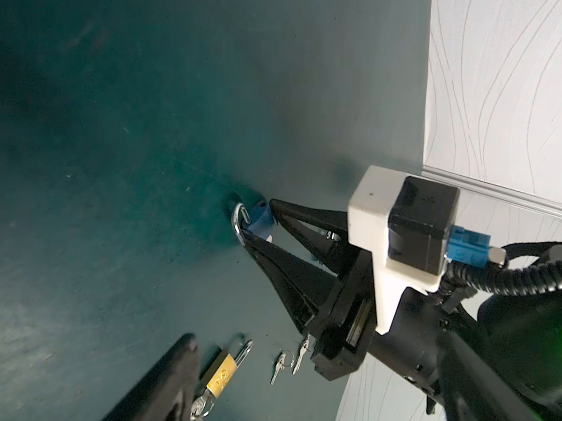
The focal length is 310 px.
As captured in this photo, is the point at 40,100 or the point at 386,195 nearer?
the point at 40,100

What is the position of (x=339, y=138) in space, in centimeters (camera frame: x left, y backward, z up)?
(-6.4, -32.9, 7.4)

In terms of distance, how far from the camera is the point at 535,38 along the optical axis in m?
0.453

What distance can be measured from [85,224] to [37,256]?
18mm

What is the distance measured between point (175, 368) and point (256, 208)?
15.3 cm

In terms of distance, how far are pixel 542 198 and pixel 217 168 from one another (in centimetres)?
98.5

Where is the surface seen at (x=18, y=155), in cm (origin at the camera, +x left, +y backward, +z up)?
(8.7, -11.5, 1.8)

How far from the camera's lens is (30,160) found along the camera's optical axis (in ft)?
0.386

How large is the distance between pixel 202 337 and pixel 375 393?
2.465 ft

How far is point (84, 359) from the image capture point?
16.5 cm

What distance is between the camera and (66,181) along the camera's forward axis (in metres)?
0.129

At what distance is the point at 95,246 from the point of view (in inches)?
5.85

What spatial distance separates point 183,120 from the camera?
162 mm

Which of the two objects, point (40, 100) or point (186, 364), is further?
point (40, 100)

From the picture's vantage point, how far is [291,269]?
0.208m

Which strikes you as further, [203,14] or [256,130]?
[256,130]

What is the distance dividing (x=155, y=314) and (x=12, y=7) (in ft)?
0.478

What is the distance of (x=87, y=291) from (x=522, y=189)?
3.326 feet

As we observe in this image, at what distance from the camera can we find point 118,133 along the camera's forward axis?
13.8cm

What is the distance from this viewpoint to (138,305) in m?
0.181

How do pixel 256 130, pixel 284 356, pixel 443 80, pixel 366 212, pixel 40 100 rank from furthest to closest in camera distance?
pixel 443 80
pixel 284 356
pixel 256 130
pixel 366 212
pixel 40 100

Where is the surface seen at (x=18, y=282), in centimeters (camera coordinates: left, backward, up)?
(9.5, -13.0, -2.4)

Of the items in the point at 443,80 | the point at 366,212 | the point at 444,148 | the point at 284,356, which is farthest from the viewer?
the point at 444,148
